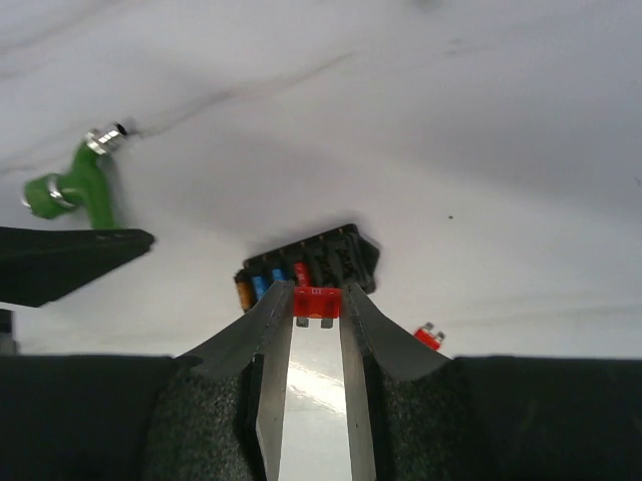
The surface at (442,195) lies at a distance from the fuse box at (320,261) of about 9.4 cm.
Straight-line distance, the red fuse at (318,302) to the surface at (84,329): 32.5 cm.
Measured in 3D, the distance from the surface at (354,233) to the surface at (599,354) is 17.1 cm.
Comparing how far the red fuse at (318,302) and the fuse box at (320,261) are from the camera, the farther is the fuse box.
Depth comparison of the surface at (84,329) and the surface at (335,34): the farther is the surface at (84,329).
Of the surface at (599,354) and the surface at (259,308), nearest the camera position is the surface at (259,308).
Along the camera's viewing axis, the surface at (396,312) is 28.0 cm out.
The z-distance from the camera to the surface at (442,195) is 26.8 cm.
